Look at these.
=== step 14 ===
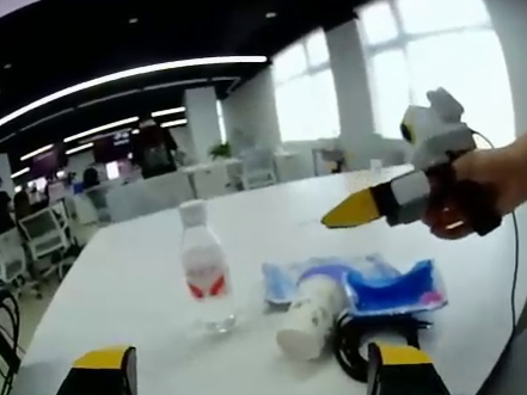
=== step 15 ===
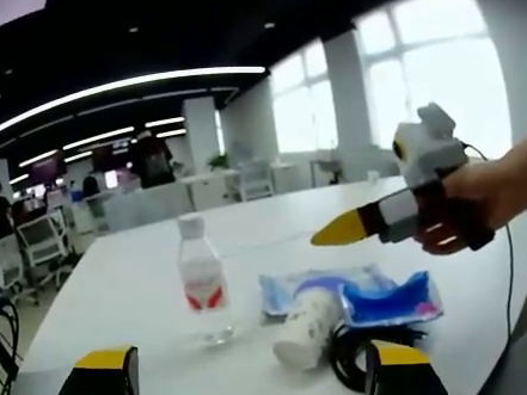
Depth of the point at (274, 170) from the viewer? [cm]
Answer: 356.5 centimeters
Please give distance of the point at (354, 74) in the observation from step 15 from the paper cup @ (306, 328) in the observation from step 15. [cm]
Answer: 332.0 centimeters
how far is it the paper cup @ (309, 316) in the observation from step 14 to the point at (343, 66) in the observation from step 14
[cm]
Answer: 346.9 centimeters
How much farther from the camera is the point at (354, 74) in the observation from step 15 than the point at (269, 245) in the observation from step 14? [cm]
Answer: 226.0 centimeters
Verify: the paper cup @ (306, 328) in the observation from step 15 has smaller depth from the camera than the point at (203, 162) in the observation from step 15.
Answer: Yes
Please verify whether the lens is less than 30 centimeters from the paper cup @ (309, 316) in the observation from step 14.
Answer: Yes
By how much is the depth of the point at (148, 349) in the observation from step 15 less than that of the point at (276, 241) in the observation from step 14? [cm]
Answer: 30.9 centimeters
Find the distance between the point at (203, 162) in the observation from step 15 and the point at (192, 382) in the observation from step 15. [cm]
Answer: 584.7 centimeters
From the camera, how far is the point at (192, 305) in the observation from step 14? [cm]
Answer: 37.4 centimeters
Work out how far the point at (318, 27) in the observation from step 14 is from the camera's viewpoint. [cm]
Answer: 313.3 centimeters
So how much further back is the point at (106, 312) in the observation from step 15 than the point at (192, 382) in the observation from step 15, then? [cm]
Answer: 15.6 centimeters
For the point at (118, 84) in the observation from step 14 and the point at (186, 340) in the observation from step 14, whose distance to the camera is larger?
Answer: The point at (118, 84) in the observation from step 14
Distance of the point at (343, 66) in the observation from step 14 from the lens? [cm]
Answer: 295.2 centimeters
